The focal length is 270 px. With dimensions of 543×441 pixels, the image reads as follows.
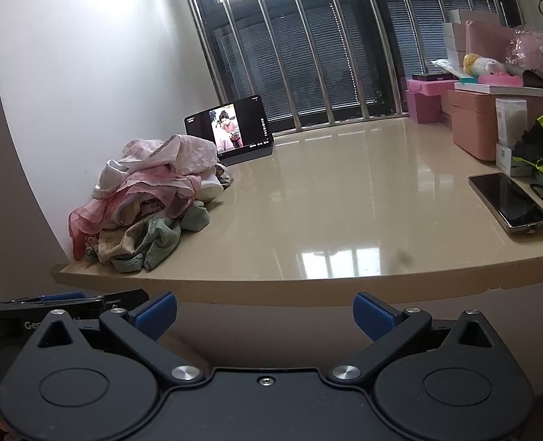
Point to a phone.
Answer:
(509, 204)

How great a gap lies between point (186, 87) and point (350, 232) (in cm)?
96.4

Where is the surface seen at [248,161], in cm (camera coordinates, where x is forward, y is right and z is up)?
(82.1, -6.8, 17.9)

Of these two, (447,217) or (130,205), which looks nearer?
(447,217)

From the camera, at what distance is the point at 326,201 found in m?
0.453

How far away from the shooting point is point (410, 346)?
0.067 m

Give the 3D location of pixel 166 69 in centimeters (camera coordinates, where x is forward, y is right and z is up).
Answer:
(88.2, -39.5, 57.7)

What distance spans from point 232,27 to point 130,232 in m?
0.890

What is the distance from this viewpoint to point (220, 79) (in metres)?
1.026

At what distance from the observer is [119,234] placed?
18.77 inches

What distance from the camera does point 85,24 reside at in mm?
508

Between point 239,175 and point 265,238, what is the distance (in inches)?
14.21

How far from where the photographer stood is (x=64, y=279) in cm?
50.4

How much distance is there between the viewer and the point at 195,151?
55.4cm

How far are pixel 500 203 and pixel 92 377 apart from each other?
1.407 feet

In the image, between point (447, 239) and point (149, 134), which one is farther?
point (149, 134)

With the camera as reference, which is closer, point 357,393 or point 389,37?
point 357,393

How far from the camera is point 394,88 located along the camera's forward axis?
86.0 centimetres
